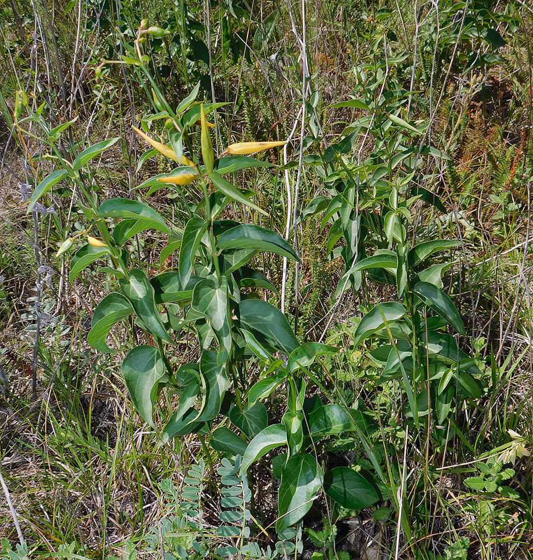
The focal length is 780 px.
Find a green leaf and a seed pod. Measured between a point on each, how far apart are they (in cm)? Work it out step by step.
Green leaf: pixel (143, 378), depth ≈ 73.8 cm
Seed pod: pixel (252, 147), depth ≈ 63.8 cm
Offset across the image ≈ 22.7 cm
Depth offset = 73.8 - 63.8 = 10.0 cm
Straight-line distance = √(offset across the image² + depth offset²) = √(22.7² + 10.0²) = 24.8 cm
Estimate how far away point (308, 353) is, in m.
0.69
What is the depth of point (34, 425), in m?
0.98
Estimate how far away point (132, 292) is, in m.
0.70
